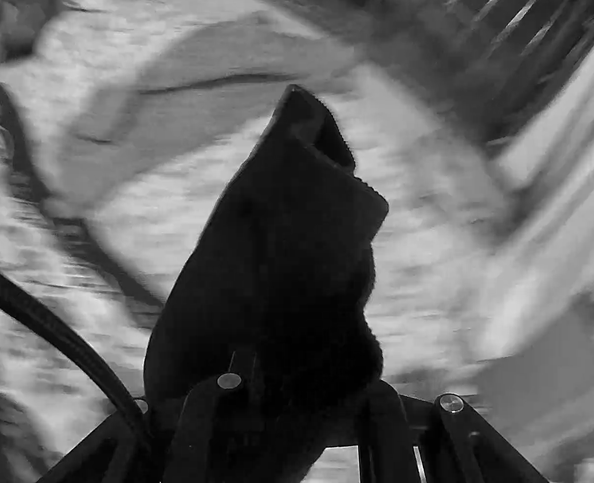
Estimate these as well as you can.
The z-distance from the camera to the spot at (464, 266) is six hundred thirty-eight millimetres.
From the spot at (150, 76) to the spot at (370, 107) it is five hundred nine millimetres.
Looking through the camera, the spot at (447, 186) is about five hundred eighty-nine millimetres away.
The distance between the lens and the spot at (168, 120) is five hundred eighty-one millimetres.
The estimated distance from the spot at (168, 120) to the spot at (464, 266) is seven hundred forty-nine millimetres.
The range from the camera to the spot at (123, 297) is five hundred sixty-eight millimetres.
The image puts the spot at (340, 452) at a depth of five hundred seven millimetres.
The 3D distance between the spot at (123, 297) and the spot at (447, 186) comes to seven hundred thirty-seven millimetres.
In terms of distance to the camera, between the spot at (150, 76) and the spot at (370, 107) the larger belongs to the spot at (370, 107).
